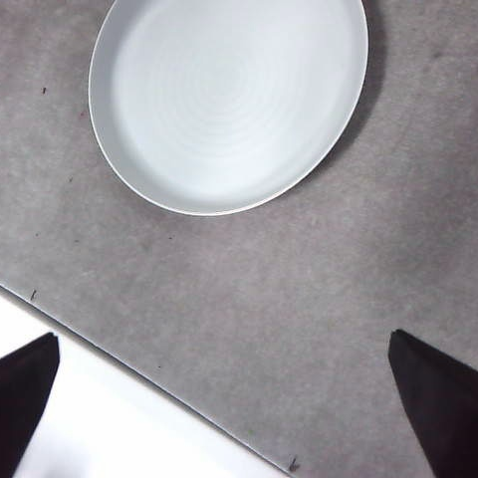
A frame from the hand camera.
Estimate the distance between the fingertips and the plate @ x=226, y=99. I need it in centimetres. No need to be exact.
21
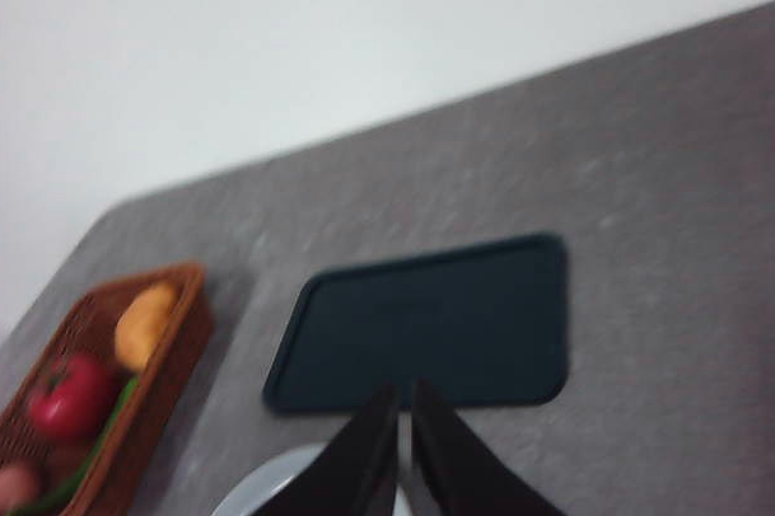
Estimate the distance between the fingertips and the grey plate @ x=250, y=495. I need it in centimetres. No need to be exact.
37
